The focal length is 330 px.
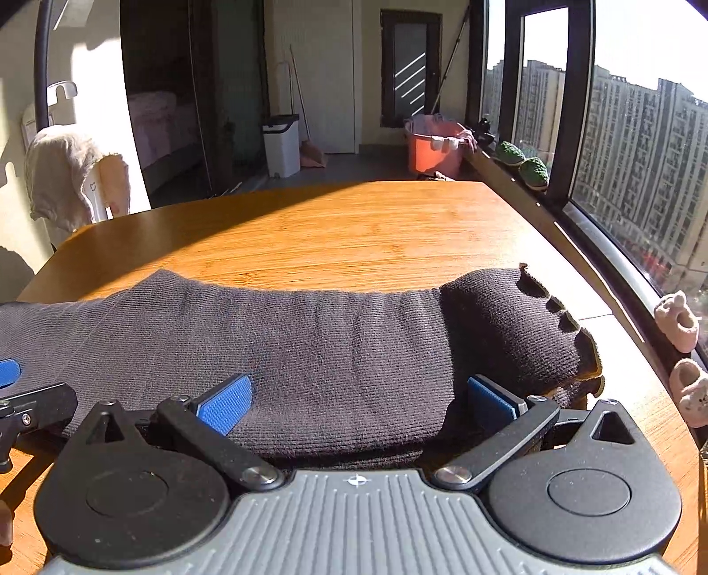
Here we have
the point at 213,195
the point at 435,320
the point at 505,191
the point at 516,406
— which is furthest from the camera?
the point at 213,195

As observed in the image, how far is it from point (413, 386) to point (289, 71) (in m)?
2.49

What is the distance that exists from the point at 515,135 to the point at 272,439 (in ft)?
6.47

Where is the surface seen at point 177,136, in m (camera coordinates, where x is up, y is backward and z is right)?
(1.112, -1.786, -1.214)

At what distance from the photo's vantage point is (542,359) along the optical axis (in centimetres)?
13.1

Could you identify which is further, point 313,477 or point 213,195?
point 213,195

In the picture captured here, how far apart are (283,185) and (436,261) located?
182.8 centimetres

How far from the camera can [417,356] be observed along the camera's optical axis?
16.6 cm

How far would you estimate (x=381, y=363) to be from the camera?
0.534 ft

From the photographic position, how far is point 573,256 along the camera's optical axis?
36.24 inches

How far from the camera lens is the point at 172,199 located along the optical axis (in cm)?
166.8

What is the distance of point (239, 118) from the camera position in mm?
1821

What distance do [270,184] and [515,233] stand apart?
1858 millimetres

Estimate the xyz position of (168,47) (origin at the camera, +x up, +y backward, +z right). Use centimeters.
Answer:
(131.3, -110.9, -97.7)

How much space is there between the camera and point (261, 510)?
46 millimetres

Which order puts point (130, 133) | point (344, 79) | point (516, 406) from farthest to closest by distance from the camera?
point (344, 79)
point (130, 133)
point (516, 406)

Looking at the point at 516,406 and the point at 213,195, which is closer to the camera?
the point at 516,406

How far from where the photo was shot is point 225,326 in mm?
189

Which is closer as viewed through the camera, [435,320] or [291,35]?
[435,320]

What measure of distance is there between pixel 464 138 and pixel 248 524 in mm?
2090

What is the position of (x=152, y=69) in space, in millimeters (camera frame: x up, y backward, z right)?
(1298, -1231, -1149)

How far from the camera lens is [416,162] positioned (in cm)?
186.5

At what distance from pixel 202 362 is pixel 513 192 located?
61.72 inches
